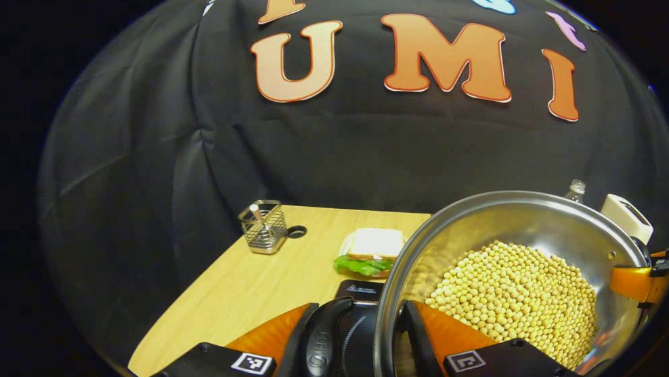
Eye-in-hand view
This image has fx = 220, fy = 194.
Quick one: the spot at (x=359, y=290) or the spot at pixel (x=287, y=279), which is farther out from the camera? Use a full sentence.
Of the spot at pixel (x=287, y=279) and the spot at (x=359, y=290), the more remote from the camera is the spot at pixel (x=287, y=279).
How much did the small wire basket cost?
I can't tell from the photo.
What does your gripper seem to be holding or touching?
My gripper seems to be holding the rim of a large metal bowl or pan.
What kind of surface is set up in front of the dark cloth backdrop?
It is a light wood-coloured tabletop.
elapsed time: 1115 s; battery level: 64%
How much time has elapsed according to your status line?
The elapsed time is 1115 s.
